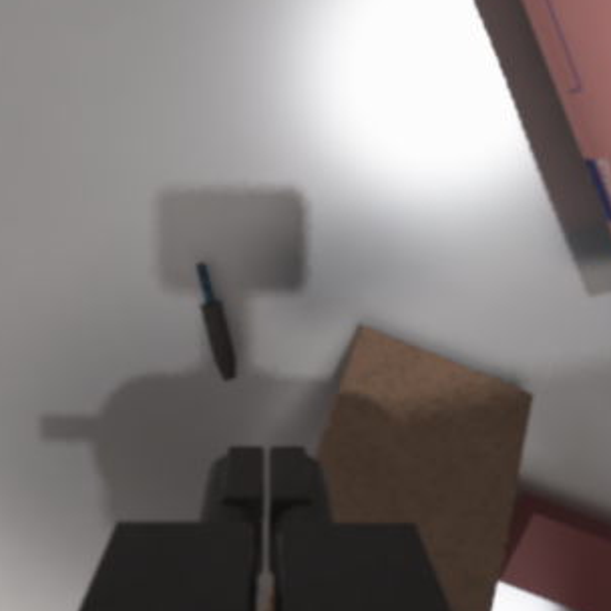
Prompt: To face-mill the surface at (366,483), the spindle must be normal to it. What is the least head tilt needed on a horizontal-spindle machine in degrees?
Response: 49°.

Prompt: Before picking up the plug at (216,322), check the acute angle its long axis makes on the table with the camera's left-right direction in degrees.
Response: 77°.

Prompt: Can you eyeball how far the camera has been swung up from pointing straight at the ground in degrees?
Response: 13°.

